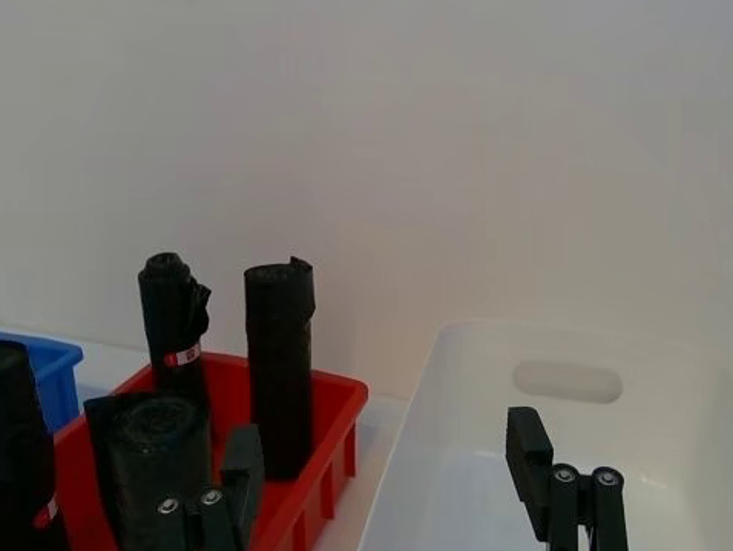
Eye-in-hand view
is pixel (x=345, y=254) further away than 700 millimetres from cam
No
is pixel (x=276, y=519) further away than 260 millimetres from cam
Yes
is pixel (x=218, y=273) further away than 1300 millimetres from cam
No
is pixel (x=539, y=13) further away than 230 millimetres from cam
Yes
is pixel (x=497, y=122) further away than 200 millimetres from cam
Yes
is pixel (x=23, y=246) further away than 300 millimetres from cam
Yes
